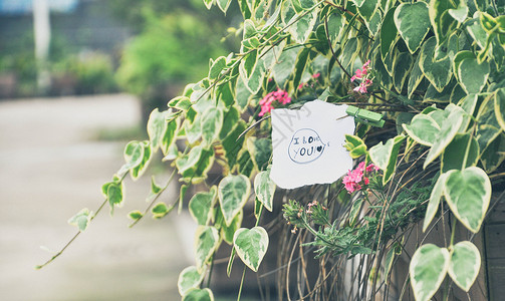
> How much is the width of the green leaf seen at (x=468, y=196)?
2.9 cm
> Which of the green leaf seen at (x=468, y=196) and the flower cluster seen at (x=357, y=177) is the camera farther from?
the flower cluster
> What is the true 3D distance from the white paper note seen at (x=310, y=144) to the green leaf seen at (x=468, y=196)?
20.0 cm
